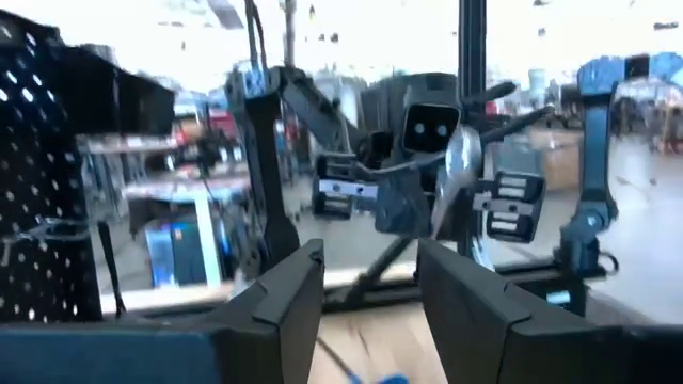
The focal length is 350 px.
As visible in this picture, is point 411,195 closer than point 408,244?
Yes

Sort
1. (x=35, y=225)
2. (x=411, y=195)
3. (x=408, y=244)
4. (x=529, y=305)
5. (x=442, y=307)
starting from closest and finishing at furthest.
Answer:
1. (x=529, y=305)
2. (x=442, y=307)
3. (x=411, y=195)
4. (x=35, y=225)
5. (x=408, y=244)

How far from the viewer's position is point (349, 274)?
0.738 meters

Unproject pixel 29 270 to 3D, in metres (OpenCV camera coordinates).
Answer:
(-0.261, 0.063, 0.284)

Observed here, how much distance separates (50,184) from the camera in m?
0.309

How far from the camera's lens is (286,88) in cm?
48.3

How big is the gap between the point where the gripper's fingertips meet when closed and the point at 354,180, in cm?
18.4

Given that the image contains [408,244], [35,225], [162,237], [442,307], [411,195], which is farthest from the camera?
[162,237]

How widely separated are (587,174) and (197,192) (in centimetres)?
194.6

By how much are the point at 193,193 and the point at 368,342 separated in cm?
182.2

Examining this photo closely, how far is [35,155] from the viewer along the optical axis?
295 mm

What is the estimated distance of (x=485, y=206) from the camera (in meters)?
0.284

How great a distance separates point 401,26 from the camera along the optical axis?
3361 mm

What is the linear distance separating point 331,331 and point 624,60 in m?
0.764

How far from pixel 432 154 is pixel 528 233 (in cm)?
10.2

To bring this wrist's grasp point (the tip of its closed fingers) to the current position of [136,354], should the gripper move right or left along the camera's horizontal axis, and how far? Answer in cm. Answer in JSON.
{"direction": "left", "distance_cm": 3.2}

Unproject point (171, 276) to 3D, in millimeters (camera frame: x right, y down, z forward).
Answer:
(-1181, 561, 2351)

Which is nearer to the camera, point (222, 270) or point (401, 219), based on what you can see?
point (401, 219)

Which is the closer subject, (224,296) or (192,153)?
(224,296)

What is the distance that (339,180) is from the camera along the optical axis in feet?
0.963

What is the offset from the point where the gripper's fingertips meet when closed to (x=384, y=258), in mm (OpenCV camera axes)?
(62, 93, 498)

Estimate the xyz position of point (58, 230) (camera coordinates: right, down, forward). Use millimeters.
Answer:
(-265, 34, 317)

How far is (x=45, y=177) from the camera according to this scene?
305 mm

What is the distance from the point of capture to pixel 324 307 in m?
0.611

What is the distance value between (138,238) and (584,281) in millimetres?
2568

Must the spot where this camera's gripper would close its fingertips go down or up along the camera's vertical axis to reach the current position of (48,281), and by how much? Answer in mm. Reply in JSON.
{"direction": "down", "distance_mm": 59}

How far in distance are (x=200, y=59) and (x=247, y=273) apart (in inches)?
136.47
